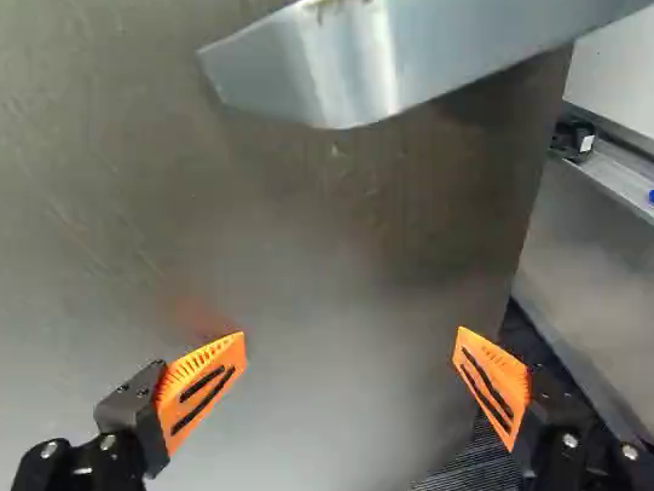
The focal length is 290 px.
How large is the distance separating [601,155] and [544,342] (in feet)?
2.143

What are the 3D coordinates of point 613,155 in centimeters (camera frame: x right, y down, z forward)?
(49.6, -15.7, 48.3)

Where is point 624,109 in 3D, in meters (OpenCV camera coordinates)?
(0.498, -0.228, 0.467)

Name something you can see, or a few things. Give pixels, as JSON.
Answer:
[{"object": "metal lever", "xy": [427, 46]}]

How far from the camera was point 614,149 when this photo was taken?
484mm

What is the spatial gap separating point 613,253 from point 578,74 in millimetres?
428

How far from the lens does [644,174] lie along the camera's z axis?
43.3 cm

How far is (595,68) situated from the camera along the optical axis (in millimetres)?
501

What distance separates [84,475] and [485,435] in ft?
3.151

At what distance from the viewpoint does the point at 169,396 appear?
120mm

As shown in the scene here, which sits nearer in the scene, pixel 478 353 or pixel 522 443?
pixel 522 443

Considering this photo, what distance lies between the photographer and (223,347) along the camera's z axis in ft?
0.533

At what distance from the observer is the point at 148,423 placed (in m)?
0.107

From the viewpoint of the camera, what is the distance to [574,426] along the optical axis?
0.102m

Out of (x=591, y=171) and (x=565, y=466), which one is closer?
(x=565, y=466)

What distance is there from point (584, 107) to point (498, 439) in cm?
82.7

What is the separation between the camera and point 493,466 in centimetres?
70.1

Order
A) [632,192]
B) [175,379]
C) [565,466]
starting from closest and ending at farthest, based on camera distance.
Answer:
[565,466] → [175,379] → [632,192]
